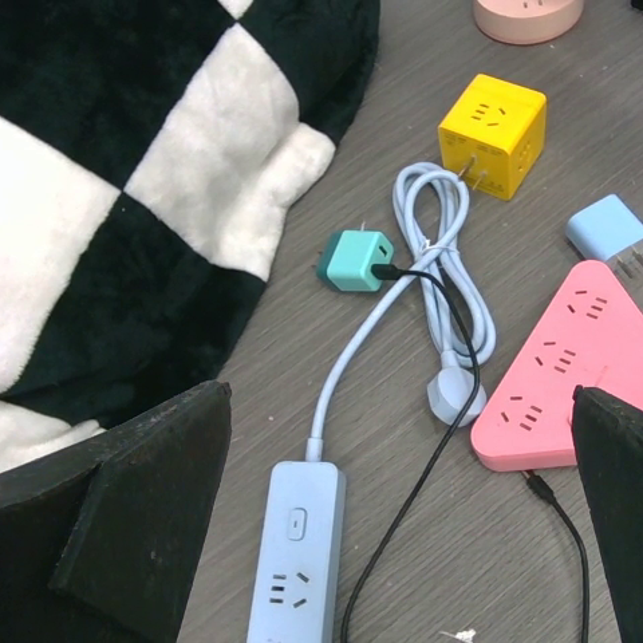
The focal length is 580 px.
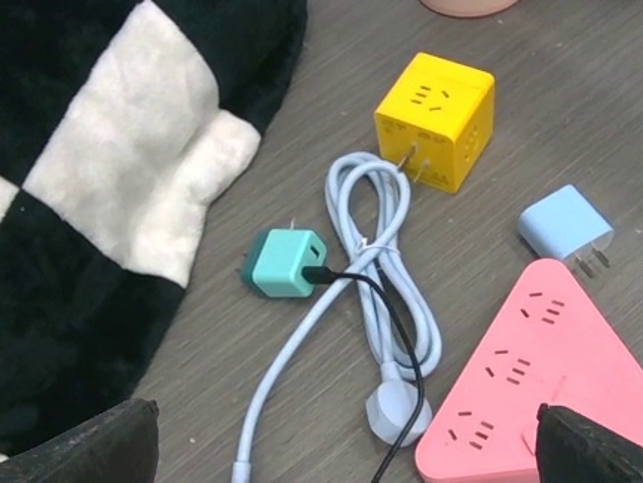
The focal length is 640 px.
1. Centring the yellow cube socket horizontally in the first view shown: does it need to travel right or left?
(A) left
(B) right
A
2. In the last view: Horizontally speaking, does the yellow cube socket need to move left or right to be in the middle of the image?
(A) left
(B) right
A
